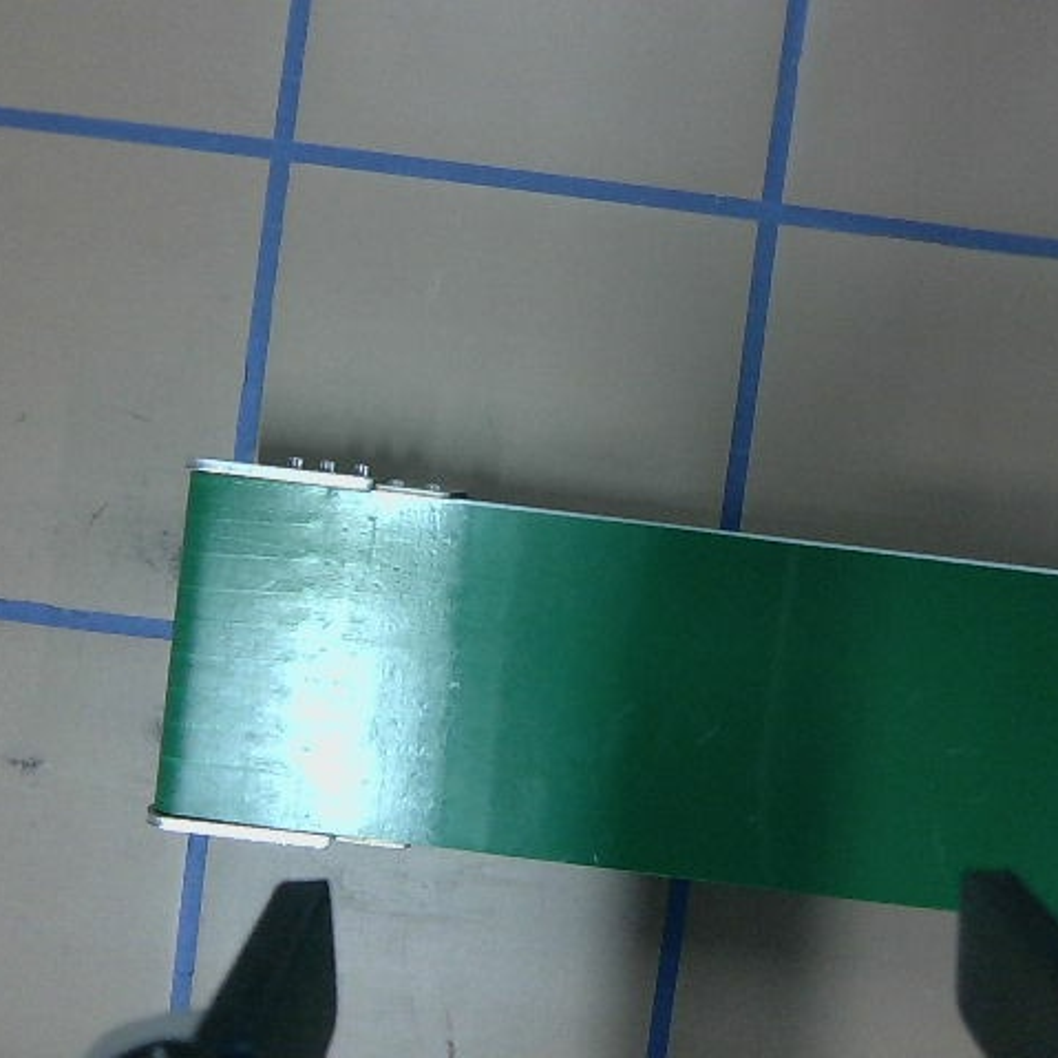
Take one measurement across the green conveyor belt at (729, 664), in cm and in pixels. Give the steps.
True span: about 14.6 cm
Edges: (704, 877), (745, 537)
Span in pixels = sqrt((745 - 704)^2 + (877 - 537)^2) = 342 px
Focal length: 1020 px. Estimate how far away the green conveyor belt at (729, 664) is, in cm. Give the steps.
Distance = focal length * true span / span in pixels = 1020 * 14.6 / 342 = 43.5 cm
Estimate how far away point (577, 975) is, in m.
0.514
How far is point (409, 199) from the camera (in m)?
0.505
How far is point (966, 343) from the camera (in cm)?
50.5
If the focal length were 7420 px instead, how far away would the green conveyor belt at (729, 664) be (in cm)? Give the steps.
Distance = focal length * true span / span in pixels = 7420 * 14.6 / 342 = 316.8 cm
